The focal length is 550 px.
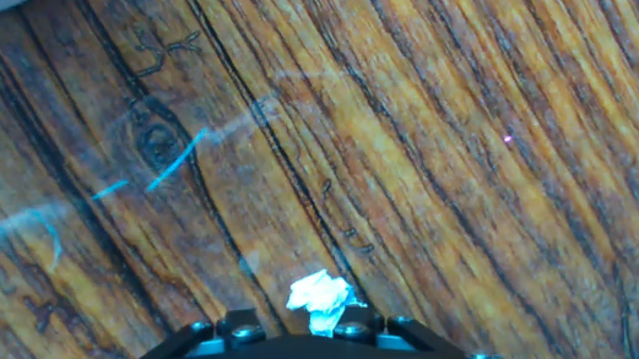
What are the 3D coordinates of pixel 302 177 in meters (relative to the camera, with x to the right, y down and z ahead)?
(-0.009, -0.001, 0.274)

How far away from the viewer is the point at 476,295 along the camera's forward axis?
290 mm

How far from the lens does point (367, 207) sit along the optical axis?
0.914 feet

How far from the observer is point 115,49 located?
25.9 cm

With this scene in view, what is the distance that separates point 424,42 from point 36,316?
23.4 centimetres

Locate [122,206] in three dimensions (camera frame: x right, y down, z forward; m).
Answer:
(-0.097, 0.013, 0.270)

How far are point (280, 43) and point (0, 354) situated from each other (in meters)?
0.208

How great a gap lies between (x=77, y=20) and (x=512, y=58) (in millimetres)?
208

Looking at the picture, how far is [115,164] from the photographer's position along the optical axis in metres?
0.267

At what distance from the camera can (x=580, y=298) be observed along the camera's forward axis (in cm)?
29.4

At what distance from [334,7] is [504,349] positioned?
0.642 feet

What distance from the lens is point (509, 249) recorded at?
287 mm

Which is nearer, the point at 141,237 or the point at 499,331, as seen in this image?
the point at 141,237

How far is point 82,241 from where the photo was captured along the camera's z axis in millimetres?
272

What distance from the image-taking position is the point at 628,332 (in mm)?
299

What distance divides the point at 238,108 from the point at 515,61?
0.137 m

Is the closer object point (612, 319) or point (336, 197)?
point (336, 197)

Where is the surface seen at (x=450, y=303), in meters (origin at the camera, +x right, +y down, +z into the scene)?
(0.068, 0.064, 0.289)

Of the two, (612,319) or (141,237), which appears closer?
(141,237)

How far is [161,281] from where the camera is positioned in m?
0.277

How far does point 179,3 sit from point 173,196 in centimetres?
9.3
